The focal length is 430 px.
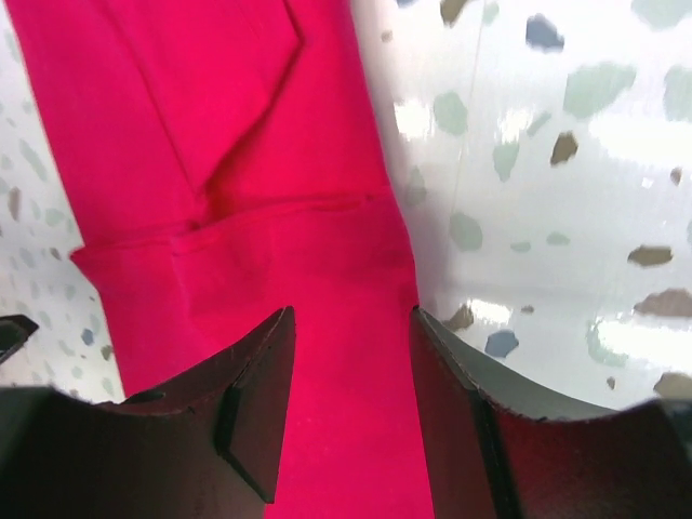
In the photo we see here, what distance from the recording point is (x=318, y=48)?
170 millimetres

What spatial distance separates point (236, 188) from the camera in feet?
0.68

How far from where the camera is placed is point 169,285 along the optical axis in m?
0.24

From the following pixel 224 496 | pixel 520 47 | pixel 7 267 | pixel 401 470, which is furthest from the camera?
pixel 7 267

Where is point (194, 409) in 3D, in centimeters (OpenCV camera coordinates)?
(-2.3, 2.1, 6.1)

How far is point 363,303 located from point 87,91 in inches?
7.85

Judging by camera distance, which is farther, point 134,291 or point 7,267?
point 7,267

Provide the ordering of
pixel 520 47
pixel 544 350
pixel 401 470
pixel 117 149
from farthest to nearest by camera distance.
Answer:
pixel 117 149
pixel 401 470
pixel 544 350
pixel 520 47

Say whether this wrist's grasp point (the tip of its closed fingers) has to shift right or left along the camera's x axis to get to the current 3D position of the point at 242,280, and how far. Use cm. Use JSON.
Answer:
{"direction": "left", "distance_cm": 5.4}

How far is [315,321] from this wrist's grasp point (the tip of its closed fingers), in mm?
58

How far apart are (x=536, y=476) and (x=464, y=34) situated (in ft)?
0.54

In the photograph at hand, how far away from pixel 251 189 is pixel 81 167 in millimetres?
132

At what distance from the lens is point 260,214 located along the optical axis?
195 millimetres

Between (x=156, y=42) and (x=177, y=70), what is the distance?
1.8 centimetres

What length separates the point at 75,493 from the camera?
39 millimetres

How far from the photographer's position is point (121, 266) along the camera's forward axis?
0.25 meters

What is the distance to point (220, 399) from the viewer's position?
0.07m

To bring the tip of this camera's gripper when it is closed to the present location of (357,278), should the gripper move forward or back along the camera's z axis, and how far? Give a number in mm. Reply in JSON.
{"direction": "forward", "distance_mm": 43}

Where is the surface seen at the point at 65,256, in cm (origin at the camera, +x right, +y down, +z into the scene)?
(-20.7, -0.7, 30.2)

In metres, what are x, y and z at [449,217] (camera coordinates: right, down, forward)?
(0.042, -0.021, 0.187)

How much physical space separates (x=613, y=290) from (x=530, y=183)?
5.4cm

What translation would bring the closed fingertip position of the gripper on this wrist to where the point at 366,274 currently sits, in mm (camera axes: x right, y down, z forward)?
(6, -14, 41)

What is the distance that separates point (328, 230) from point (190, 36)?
109mm

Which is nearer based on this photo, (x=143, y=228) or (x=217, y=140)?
(x=217, y=140)

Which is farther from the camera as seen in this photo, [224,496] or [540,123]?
[540,123]

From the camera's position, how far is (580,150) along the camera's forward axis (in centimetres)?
16.1

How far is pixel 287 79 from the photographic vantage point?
177 millimetres
